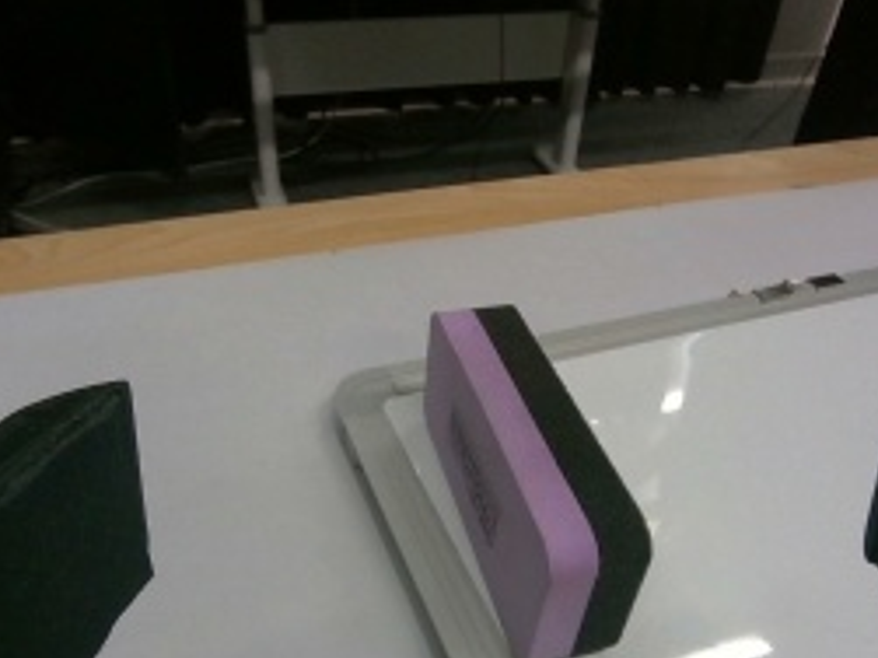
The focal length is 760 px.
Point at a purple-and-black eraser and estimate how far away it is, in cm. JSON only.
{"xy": [550, 512], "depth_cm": 18.6}
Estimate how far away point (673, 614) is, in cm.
22.6
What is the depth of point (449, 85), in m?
1.806
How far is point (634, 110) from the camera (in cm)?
246.1
